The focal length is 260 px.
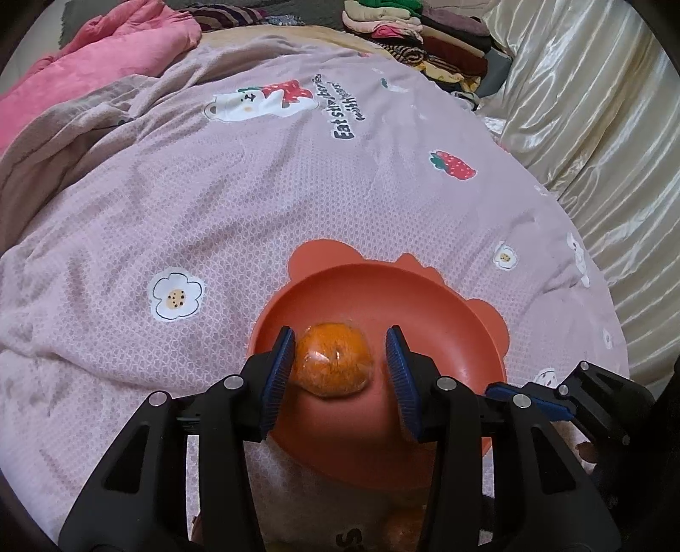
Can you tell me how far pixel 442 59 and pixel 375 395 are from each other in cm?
173.2

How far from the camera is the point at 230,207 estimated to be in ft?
0.55

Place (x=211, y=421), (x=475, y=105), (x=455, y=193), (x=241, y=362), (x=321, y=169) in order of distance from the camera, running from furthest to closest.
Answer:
(x=475, y=105) > (x=455, y=193) > (x=321, y=169) > (x=241, y=362) > (x=211, y=421)

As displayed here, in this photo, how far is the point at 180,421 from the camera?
61mm

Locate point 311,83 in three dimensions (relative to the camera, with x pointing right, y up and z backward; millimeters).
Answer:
(-48, 315, -354)

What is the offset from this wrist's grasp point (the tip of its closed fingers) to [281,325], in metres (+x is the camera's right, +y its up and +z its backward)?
(-0.031, 0.007, -0.004)

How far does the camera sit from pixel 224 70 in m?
0.32

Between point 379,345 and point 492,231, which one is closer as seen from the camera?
point 379,345

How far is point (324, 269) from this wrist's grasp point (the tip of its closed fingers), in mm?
43

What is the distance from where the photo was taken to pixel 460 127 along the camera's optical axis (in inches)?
15.52

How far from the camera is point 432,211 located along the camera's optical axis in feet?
0.74

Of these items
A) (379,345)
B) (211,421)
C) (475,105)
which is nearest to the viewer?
(211,421)

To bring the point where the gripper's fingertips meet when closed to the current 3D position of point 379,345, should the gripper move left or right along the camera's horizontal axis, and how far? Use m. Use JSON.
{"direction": "right", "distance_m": 0.024}

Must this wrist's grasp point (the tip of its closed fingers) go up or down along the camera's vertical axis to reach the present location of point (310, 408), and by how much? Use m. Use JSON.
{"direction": "down", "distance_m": 0.038}

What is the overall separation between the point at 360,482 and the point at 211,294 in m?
0.13

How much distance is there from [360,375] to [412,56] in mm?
1557

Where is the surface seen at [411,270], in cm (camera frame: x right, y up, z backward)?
(4.6, 0.1, -16.6)

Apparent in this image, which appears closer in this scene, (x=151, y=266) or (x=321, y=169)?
(x=151, y=266)

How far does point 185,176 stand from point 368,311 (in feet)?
0.57

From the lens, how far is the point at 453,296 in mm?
163

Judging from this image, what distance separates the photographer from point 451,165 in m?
0.29

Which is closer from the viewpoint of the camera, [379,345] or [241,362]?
[241,362]

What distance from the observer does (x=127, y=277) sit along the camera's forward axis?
122 millimetres

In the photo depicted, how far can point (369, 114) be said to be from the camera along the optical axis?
0.32 metres

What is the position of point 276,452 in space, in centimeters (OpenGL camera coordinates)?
(-3.2, -9.2, -10.7)

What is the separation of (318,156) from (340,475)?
0.805 ft

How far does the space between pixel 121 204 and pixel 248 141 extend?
13.1 centimetres
